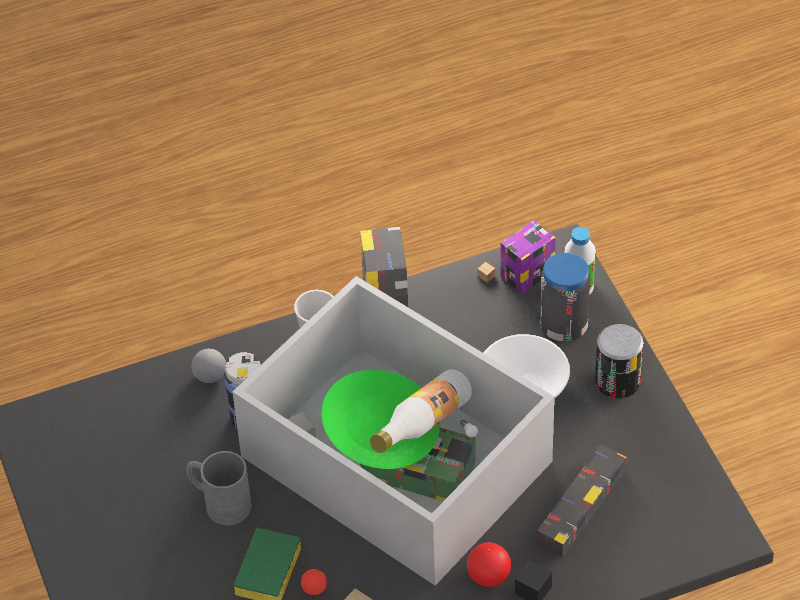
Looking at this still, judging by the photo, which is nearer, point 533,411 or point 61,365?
point 533,411

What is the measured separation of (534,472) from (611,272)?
1285mm

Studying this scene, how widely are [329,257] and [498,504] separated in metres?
1.422

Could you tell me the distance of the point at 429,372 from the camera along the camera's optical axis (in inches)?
151.29

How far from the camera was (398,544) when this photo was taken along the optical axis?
363.5cm

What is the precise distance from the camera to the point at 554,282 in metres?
3.838

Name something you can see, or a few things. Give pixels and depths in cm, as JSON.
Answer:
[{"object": "can", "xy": [618, 361], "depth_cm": 378.5}, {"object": "ball", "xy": [313, 582], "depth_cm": 360.9}]

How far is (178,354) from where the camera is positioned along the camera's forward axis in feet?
12.964

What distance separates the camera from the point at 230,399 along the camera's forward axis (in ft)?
12.423

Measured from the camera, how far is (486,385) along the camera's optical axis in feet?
12.299

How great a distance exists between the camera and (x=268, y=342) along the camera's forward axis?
3.962m

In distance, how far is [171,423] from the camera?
12.659 feet

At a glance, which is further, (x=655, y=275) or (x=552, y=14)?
(x=552, y=14)

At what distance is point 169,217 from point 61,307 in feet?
1.068

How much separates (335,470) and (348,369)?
1.092 ft

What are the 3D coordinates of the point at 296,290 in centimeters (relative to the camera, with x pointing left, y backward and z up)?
(21.7, -496.1, 2.0)

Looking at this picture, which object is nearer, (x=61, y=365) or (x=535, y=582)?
(x=535, y=582)

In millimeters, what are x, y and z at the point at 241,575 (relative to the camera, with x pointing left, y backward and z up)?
(243, -3628, -422)
